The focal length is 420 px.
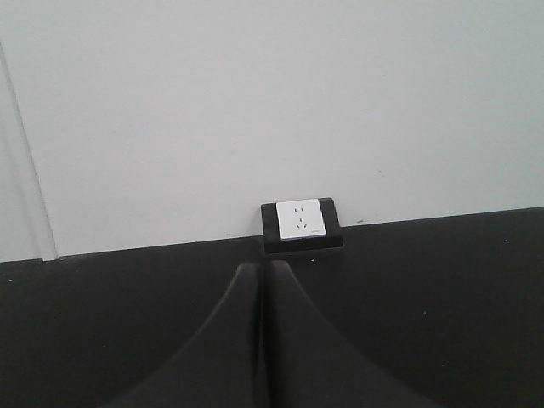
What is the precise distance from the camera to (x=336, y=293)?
634 millimetres

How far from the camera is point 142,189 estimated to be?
0.822 metres

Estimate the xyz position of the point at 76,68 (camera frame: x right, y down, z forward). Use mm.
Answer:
(-326, -209, 744)

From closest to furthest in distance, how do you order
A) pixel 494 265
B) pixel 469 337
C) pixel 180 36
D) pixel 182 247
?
pixel 469 337 → pixel 494 265 → pixel 180 36 → pixel 182 247

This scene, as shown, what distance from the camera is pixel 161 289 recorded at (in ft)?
2.268

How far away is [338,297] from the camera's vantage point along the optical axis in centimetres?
62.3

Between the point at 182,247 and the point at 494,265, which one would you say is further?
the point at 182,247

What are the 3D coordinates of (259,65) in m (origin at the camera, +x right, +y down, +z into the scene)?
(-0.002, -0.218, 0.757)

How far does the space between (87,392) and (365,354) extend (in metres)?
0.331

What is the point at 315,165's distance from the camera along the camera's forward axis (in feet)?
2.700

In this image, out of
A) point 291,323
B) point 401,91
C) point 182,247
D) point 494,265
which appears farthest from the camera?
point 182,247

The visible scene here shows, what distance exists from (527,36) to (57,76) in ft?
2.794

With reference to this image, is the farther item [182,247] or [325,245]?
[182,247]

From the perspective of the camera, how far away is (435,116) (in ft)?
2.629

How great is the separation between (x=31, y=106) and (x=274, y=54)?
0.452 metres

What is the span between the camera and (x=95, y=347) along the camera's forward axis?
566 millimetres

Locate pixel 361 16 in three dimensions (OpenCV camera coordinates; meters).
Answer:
(0.177, -0.299, 0.737)

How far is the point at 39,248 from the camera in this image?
0.844 m

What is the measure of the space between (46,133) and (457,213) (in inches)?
32.44

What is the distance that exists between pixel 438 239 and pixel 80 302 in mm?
631

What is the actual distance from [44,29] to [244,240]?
1.716 feet

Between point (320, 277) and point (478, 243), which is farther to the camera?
point (478, 243)

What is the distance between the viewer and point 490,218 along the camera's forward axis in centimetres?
83.5
